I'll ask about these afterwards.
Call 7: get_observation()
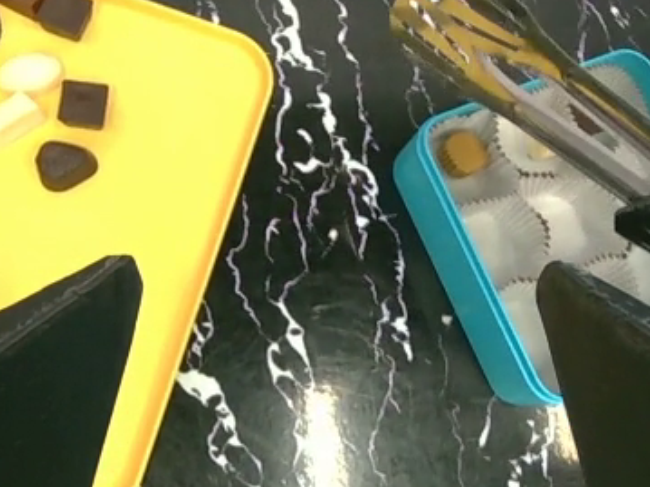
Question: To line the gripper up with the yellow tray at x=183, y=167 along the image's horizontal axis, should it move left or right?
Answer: left

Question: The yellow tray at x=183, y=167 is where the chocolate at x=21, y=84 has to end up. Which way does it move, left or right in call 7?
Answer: right

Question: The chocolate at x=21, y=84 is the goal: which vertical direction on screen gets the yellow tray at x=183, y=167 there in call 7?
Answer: up

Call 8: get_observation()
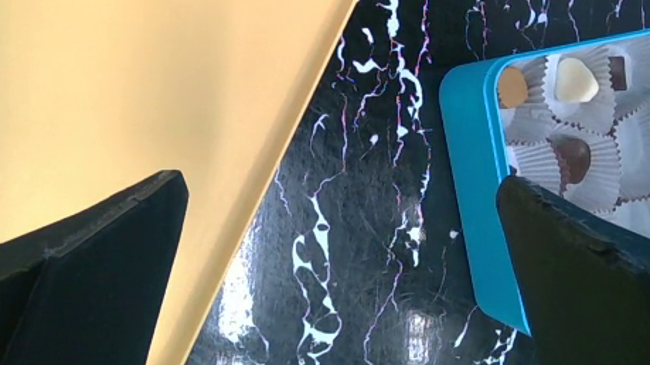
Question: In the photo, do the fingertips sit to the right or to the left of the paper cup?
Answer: left

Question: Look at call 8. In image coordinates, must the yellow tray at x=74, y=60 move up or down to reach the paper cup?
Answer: down

